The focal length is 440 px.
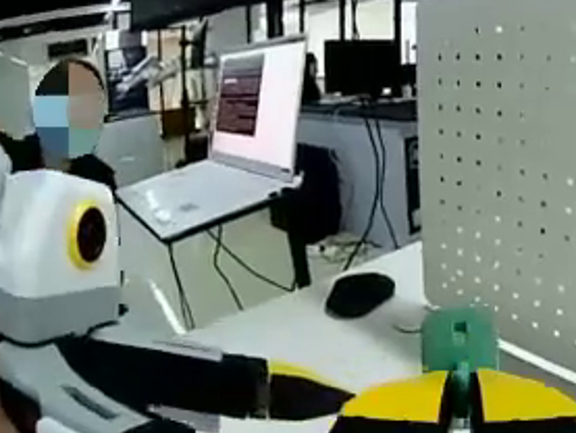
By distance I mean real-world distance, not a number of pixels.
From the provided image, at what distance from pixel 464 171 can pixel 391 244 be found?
2.240 meters

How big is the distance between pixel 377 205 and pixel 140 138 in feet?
8.205

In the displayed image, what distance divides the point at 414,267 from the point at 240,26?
4778mm

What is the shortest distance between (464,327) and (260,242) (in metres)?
2.857

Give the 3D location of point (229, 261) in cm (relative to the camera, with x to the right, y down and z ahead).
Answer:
(-38.5, 28.5, 282.0)

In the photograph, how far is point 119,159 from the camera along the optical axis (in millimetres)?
3896

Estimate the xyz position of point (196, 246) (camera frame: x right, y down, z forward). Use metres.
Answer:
(-0.653, 0.215, 3.048)

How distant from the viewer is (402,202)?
2.432m

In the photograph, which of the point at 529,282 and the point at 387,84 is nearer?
the point at 529,282

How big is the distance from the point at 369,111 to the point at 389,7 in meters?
2.443

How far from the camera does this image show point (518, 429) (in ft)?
0.231

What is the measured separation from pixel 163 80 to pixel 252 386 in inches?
171.76

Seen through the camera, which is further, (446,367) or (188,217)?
(188,217)

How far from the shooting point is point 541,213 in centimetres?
33.7

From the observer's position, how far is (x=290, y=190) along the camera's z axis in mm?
715

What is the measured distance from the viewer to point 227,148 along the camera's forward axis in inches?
36.03

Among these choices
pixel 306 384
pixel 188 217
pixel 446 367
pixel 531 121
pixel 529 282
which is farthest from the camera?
pixel 188 217

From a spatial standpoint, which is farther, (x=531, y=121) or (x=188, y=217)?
(x=188, y=217)

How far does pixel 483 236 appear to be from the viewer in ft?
1.348

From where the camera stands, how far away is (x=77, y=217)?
161 mm

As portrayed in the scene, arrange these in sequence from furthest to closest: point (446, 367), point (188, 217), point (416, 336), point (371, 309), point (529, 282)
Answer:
1. point (188, 217)
2. point (371, 309)
3. point (416, 336)
4. point (529, 282)
5. point (446, 367)

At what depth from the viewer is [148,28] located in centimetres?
84.4

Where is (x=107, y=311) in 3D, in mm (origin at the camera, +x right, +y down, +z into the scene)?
(-88, 44, 192)
